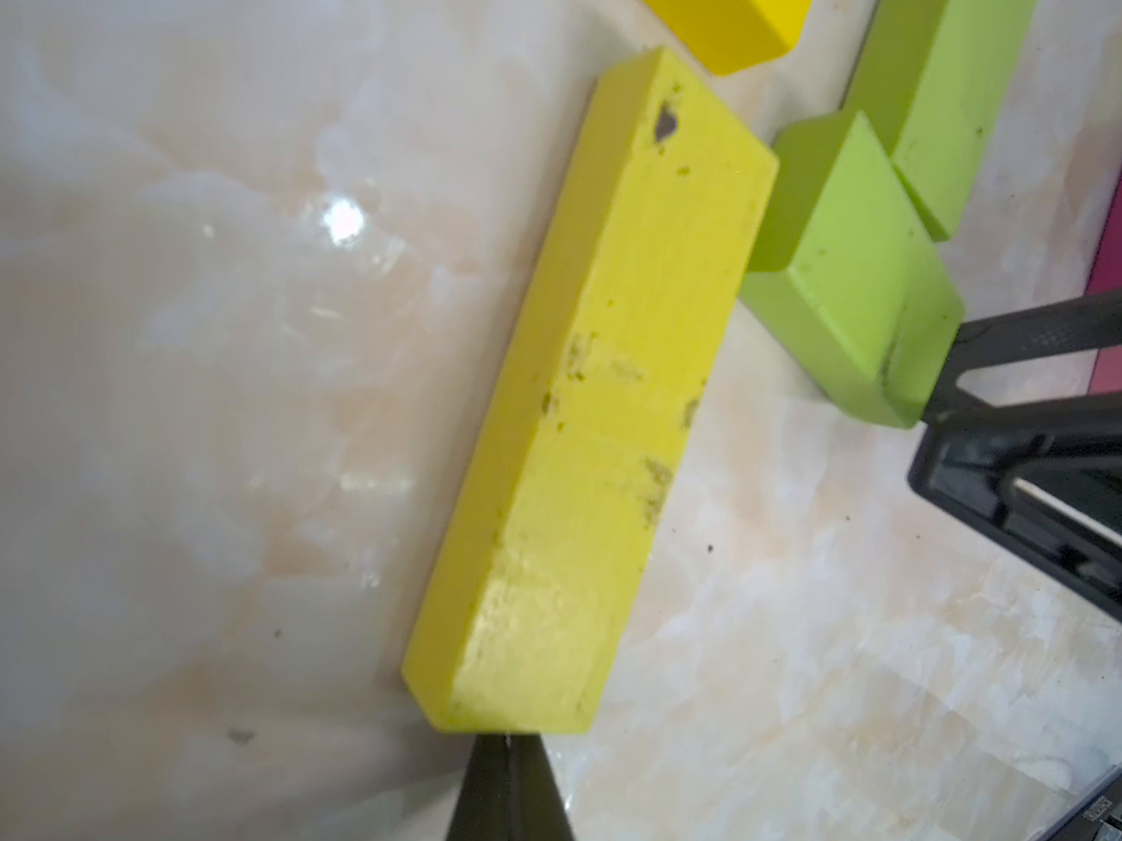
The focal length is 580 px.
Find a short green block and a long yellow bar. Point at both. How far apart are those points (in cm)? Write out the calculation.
Short green block: at (848, 287), depth ≈ 10.2 cm
Long yellow bar: at (618, 334), depth ≈ 7.5 cm
Gap across the image ≈ 4.7 cm
Depth gap = 10.2 − 7.5 = 2.7 cm
Total distance = √(gap across the image² + depth gap²) = √(4.7² + 2.7²) = 5.4 cm
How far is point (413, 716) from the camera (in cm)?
8.9
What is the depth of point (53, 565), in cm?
6.2
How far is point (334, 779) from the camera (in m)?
0.084
